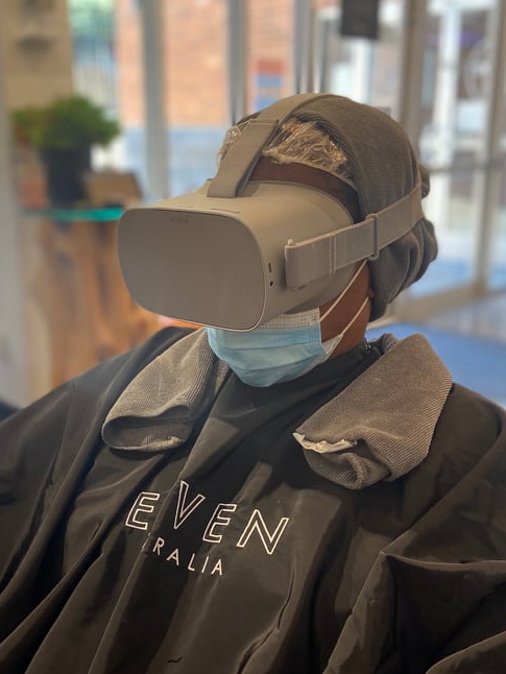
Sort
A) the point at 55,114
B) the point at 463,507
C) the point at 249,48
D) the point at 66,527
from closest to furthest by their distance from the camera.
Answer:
the point at 463,507 → the point at 66,527 → the point at 55,114 → the point at 249,48

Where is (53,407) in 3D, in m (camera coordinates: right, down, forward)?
(-0.30, 0.11, 1.25)

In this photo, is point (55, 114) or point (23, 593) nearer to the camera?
point (23, 593)

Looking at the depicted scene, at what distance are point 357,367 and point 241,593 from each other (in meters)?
0.33

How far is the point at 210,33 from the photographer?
385 cm

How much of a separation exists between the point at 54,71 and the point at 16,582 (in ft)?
7.81

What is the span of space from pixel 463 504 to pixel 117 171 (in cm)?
224

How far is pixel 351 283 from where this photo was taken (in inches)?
41.8

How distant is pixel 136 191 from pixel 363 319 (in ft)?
6.37

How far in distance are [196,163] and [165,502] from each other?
9.80 ft

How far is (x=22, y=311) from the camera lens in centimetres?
318

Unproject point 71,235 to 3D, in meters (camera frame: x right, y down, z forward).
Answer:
(-0.61, -0.34, 2.83)

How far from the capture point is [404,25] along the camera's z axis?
476 centimetres

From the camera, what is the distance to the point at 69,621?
102 cm

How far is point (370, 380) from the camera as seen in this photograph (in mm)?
1049

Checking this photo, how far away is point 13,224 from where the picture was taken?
307cm

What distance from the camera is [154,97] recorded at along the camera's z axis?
3.63 metres

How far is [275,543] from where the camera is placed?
0.98 m

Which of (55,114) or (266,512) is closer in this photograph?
(266,512)

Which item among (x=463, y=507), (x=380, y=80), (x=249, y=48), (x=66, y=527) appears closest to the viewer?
(x=463, y=507)

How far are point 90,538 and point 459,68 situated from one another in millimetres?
4885

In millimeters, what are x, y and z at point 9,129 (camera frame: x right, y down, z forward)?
(-852, -725, 2933)
